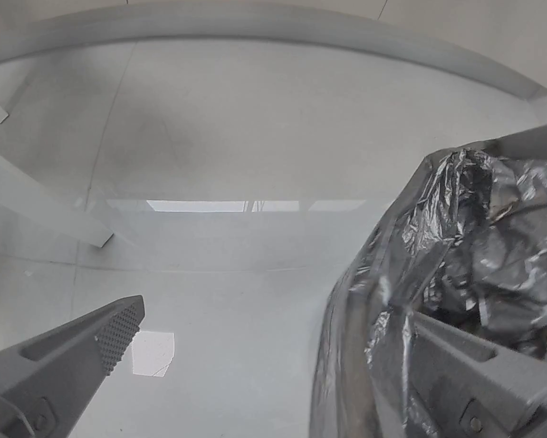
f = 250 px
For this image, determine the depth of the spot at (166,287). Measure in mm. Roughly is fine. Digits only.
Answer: 285
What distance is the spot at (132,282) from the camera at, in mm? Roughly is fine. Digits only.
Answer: 280
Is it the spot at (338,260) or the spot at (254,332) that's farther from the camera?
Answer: spot at (338,260)
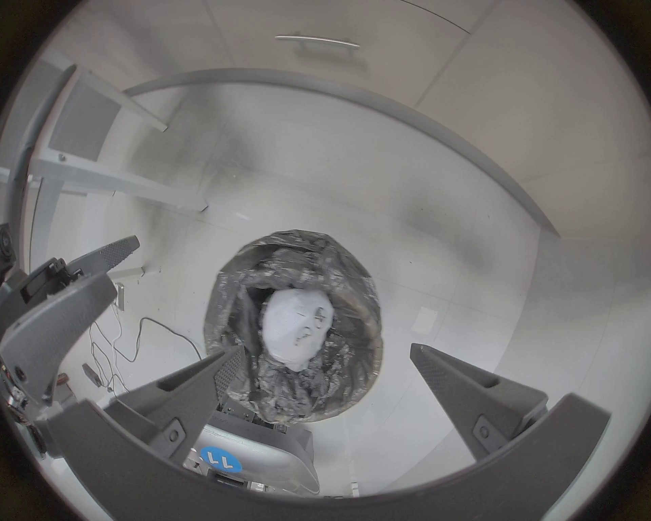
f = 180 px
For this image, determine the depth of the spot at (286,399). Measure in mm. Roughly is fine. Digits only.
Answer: 201
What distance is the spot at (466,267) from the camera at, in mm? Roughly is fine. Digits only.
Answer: 450
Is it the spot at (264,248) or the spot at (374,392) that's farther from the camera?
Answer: spot at (374,392)
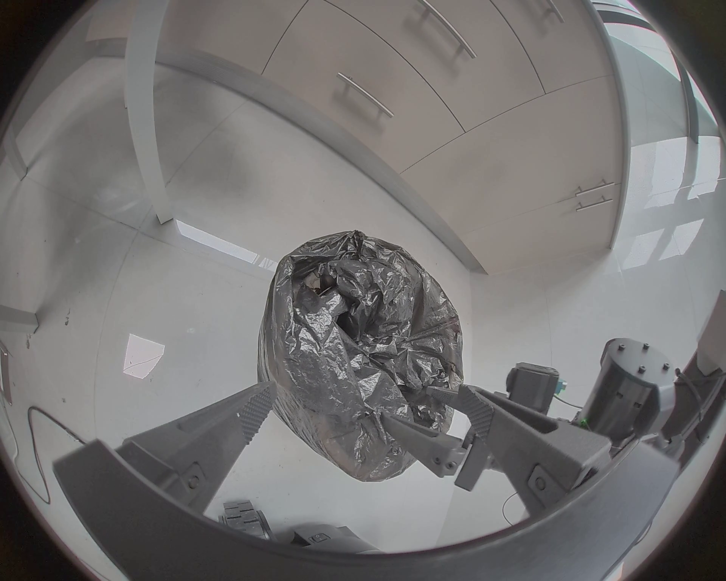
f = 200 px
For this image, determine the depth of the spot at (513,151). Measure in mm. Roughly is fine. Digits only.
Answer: 369
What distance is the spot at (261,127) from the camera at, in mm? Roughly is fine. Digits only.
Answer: 383
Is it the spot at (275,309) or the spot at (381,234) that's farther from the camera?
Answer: spot at (381,234)
